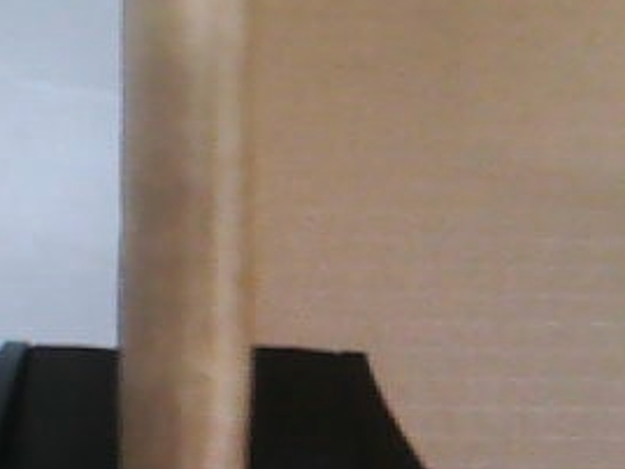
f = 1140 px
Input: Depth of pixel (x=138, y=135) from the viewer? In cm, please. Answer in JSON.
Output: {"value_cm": 7.8}
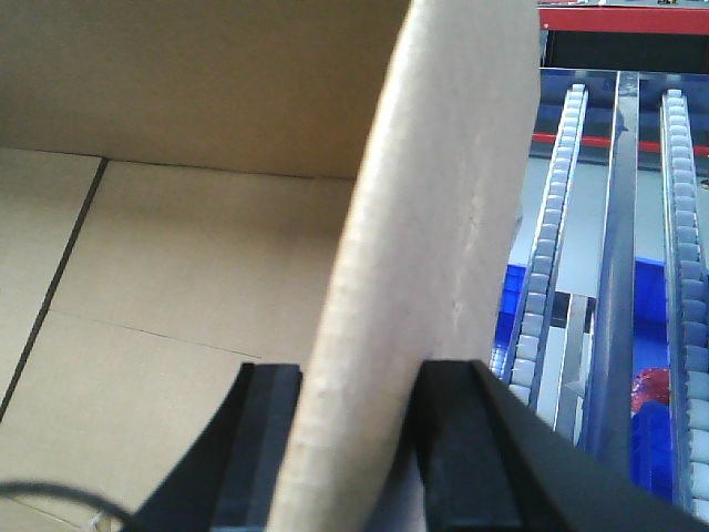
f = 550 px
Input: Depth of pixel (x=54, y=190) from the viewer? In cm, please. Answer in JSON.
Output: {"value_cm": 44.4}
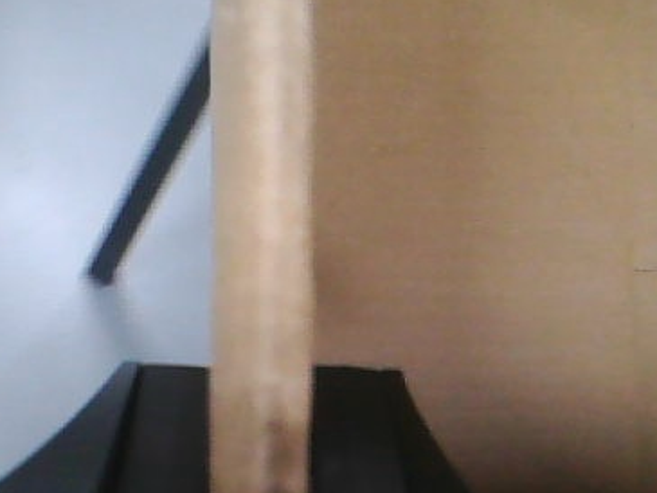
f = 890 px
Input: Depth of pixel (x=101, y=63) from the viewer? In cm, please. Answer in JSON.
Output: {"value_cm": 142.4}
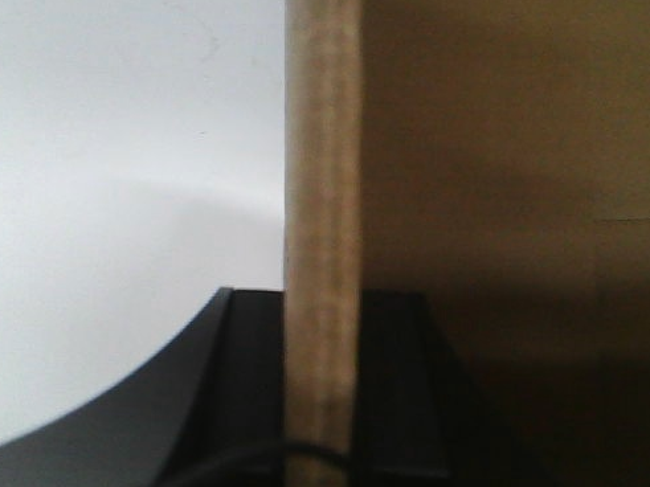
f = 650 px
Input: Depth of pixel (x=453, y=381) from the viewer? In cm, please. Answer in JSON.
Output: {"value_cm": 9.1}
